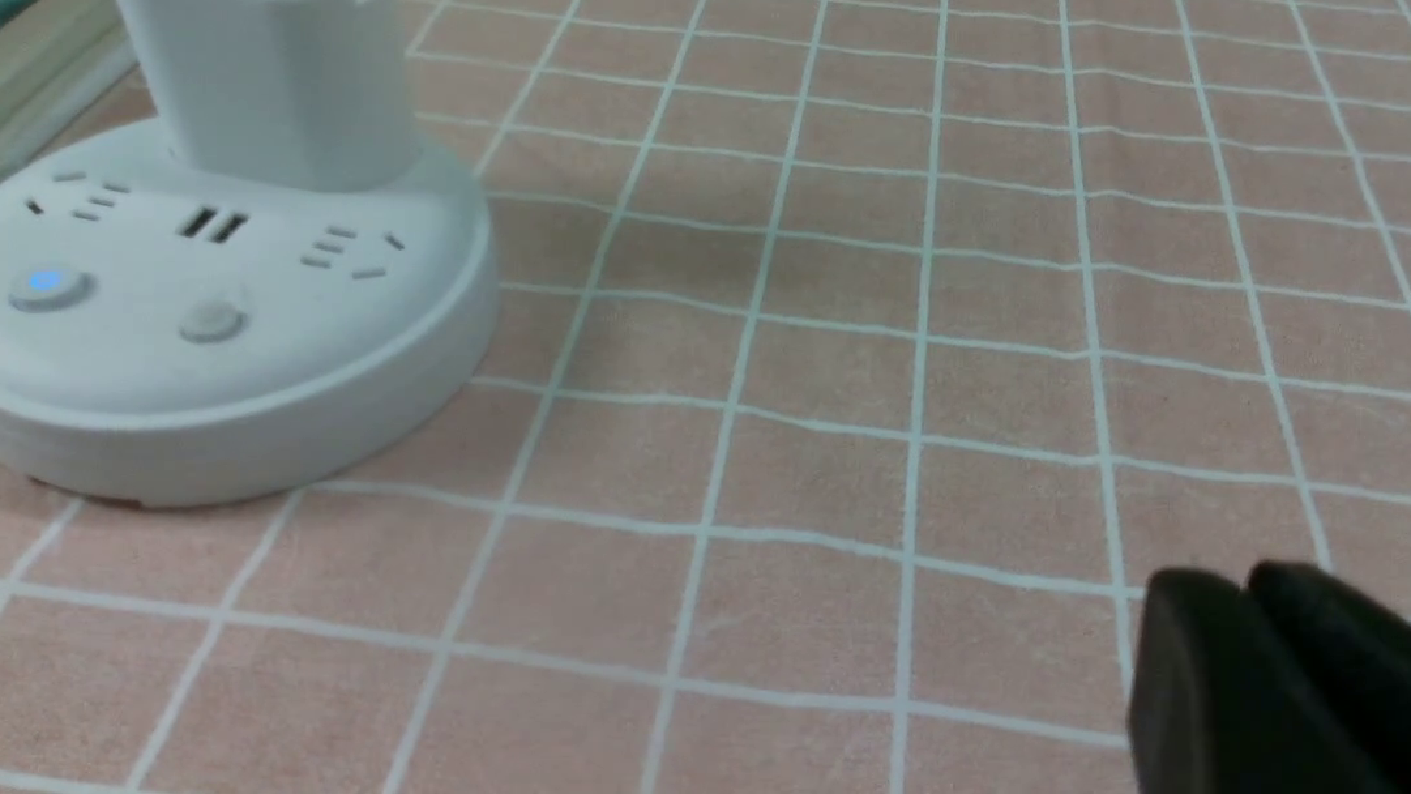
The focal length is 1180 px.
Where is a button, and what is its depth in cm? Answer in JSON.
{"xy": [52, 286], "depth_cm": 28.0}
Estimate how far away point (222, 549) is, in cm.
26.8
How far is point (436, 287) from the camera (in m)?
0.297
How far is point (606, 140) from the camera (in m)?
0.401
